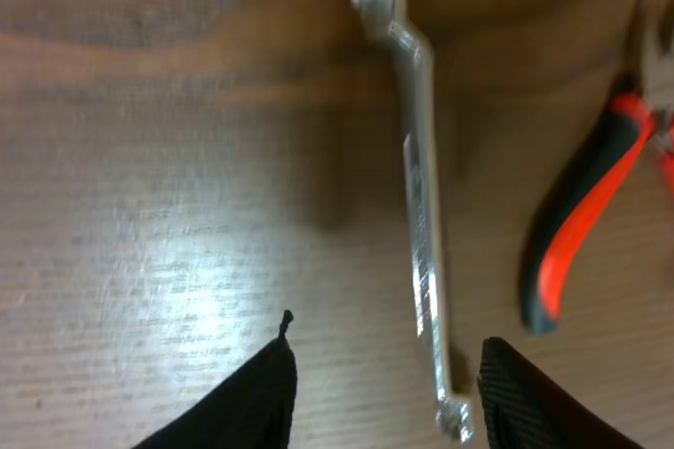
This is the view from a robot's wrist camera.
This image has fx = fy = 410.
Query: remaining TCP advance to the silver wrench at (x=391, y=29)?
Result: About 5.3 centimetres along the axis.
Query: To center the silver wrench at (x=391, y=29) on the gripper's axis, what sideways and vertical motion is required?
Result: It's 0.1 centimetres to the right and 7.3 centimetres up in the gripper's frame.
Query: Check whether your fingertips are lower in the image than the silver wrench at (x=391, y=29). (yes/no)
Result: Yes.
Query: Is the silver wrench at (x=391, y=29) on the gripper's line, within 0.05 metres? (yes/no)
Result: No
